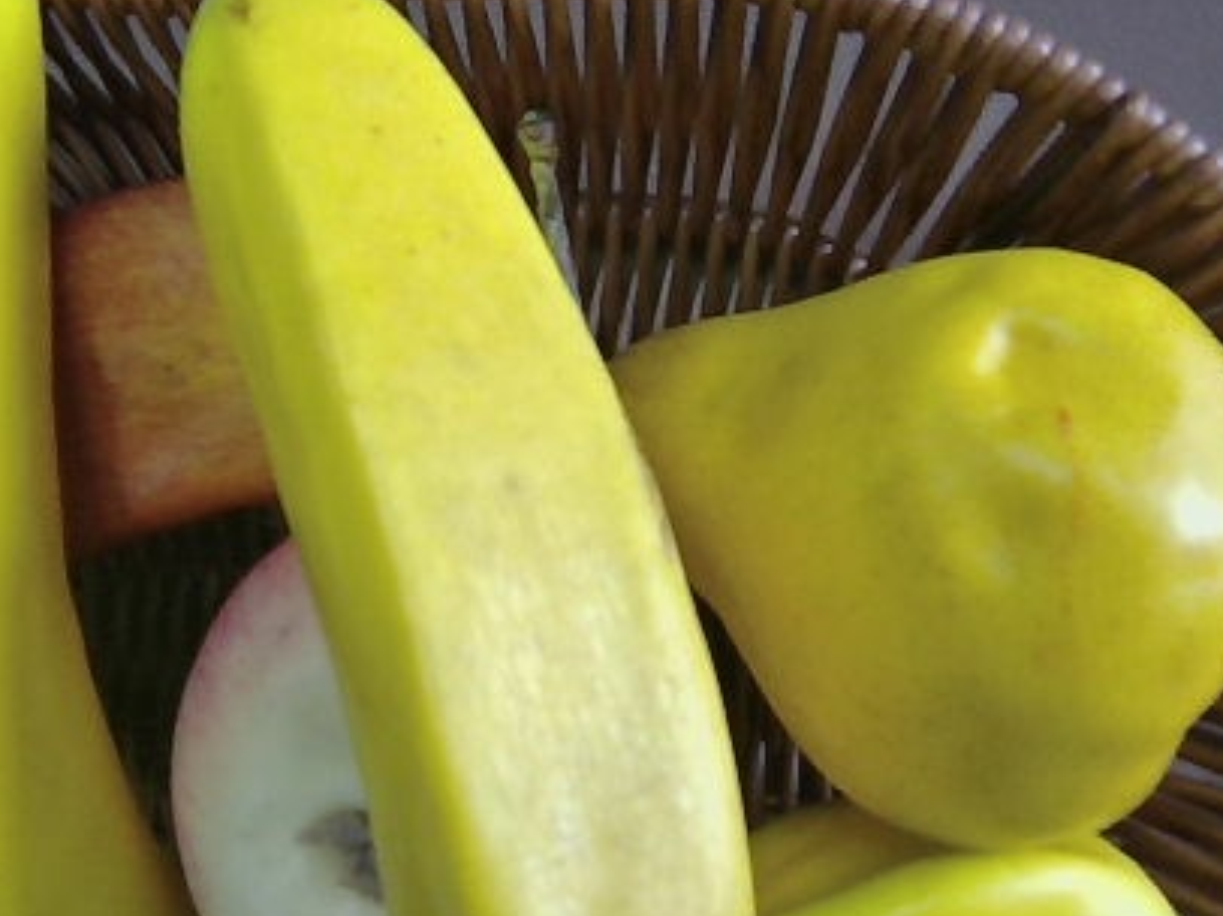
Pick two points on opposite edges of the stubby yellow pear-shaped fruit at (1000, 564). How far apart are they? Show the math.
True span: about 7.2 cm
Opposite edges: (902, 269), (1089, 829)
Span in the image = sqrt((1089 - 902)^2 + (829 - 269)^2) = 590 px
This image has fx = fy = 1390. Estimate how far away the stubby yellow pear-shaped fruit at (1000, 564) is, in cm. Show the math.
Depth = focal length * true span / span in the image = 1390 * 7.2 / 590 = 17.0 cm
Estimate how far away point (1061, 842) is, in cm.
18.0
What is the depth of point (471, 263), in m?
0.132
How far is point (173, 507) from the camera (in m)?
0.210
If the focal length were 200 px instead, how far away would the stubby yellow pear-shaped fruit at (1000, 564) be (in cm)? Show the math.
Depth = focal length * true span / span in the image = 200 * 7.2 / 590 = 2.4 cm
